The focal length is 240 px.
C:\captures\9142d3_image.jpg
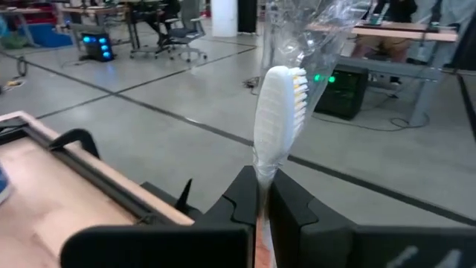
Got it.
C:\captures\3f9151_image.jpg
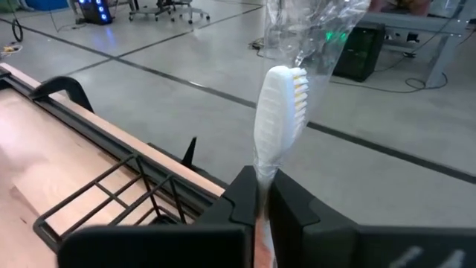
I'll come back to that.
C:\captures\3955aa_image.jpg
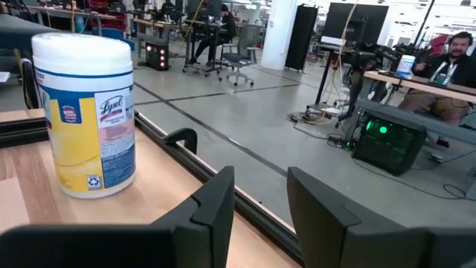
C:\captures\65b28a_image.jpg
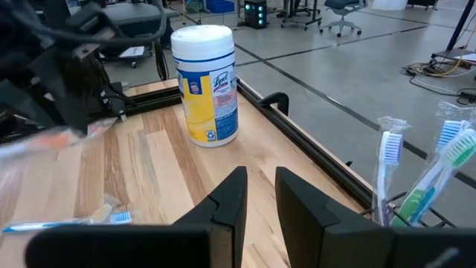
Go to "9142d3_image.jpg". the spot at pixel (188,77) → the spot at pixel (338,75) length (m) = 2.15
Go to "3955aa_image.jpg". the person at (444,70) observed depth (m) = 2.30
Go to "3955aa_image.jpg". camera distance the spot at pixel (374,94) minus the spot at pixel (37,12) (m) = -1.67
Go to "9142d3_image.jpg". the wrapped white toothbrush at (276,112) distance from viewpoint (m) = 0.08
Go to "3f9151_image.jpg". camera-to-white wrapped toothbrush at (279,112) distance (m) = 0.08
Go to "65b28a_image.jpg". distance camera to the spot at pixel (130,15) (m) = 1.01
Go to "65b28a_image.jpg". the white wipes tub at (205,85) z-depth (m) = 0.41
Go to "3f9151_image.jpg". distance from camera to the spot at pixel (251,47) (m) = 3.10
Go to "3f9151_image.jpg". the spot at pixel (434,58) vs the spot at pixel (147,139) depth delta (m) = 0.54
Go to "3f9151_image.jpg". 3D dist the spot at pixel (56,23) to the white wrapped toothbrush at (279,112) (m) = 5.54
